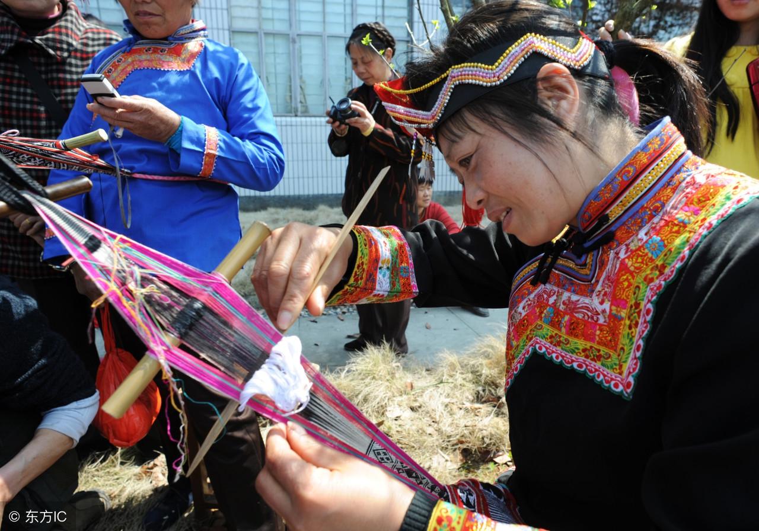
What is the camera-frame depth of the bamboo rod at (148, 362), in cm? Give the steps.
Opposite edges: (266, 225), (108, 416)
Actual span parallel to the image plane ≈ 40.6 cm
Span in pixels = √((266 − 108)² + (416 − 225)²) = 248 px
Focal length ≈ 530 px
Depth = focal length × actual span ÷ span in pixels = 530 × 40.6 ÷ 248 = 86.8 cm
